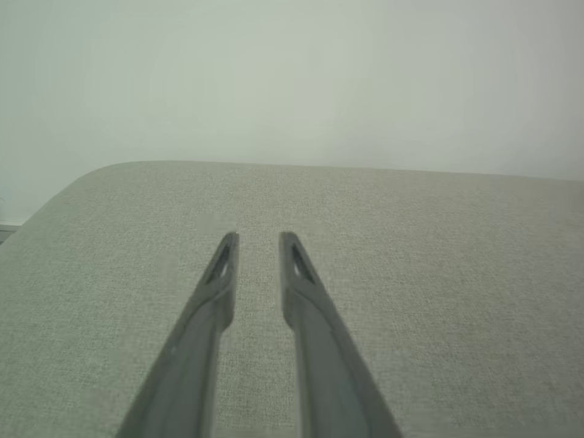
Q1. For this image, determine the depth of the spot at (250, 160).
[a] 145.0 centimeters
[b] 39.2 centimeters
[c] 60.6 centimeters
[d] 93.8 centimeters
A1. [c]

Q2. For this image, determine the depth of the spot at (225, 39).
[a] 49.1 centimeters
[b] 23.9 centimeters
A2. [a]

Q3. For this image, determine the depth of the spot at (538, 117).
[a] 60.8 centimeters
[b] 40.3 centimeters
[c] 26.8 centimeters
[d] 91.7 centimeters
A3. [a]

